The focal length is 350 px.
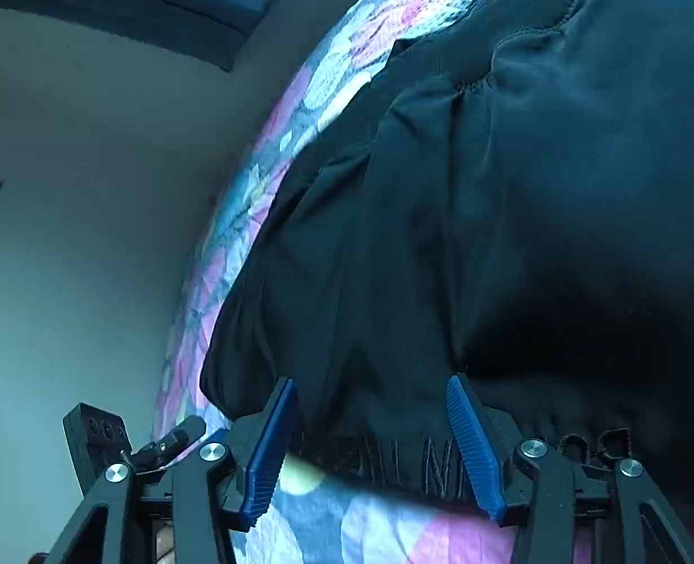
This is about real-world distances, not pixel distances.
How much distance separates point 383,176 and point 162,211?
1193mm

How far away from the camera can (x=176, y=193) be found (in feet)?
3.815

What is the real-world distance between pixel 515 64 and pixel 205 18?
0.666 metres

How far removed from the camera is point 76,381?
2.759 feet

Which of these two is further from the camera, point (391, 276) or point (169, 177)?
point (169, 177)

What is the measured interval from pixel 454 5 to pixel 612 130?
0.804 feet

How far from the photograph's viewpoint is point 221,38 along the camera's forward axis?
54.3 cm

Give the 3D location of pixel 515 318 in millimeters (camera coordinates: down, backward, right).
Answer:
(11, -102, 53)

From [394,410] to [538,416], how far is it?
6.1 cm

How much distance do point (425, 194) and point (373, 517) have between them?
0.516 feet

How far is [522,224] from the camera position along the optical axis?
0.102m

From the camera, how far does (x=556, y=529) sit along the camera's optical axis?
0.140ft

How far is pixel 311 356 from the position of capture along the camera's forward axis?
19.0 cm

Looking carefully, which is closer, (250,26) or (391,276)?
(391,276)

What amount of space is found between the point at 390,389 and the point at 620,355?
9.2 centimetres

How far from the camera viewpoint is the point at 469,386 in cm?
9.9

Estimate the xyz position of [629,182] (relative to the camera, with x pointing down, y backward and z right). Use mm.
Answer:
(-29, -69, 76)

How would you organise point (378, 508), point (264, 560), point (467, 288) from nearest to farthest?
point (467, 288) → point (378, 508) → point (264, 560)

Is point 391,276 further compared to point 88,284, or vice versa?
point 88,284

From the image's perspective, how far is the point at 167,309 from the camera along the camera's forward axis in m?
1.064

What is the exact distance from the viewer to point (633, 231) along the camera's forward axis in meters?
0.067

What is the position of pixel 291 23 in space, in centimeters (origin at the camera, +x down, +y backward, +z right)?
(-59.6, -63.4, -13.8)

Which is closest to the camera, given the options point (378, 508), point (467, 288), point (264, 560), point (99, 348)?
point (467, 288)
